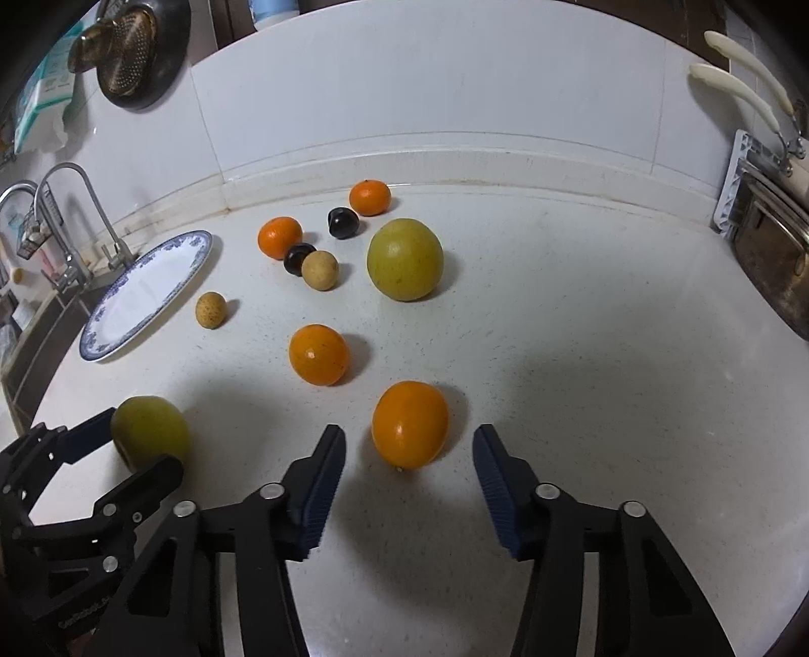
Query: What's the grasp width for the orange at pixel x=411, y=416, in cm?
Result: roughly 3.0 centimetres
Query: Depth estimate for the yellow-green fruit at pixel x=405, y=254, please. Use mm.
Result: roughly 170 millimetres
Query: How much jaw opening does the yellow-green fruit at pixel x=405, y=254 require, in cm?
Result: roughly 4.7 centimetres
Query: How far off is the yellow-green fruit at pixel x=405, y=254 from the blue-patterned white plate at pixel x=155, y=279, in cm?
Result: roughly 32.2 centimetres
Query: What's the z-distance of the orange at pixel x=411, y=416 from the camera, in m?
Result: roughly 0.116 metres
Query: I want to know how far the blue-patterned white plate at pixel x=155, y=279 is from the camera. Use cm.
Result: roughly 27.8 centimetres
